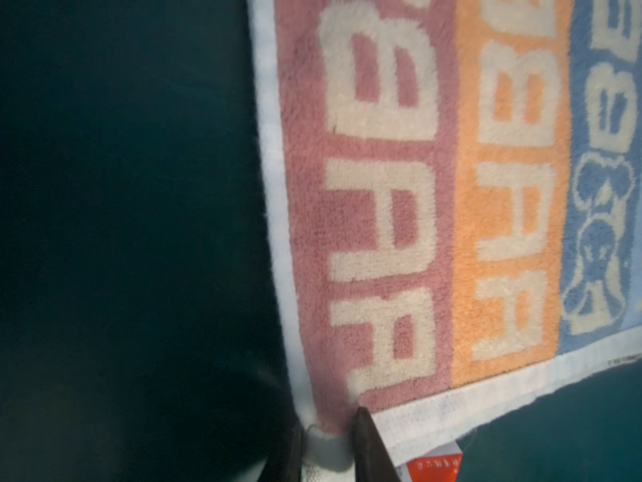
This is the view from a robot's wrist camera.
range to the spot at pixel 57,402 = 7.4 centimetres
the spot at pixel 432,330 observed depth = 9.6 centimetres
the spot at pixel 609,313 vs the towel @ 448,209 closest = the towel @ 448,209
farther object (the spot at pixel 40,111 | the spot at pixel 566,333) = the spot at pixel 566,333
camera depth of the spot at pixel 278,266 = 8.1 centimetres
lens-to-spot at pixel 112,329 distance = 7.7 centimetres
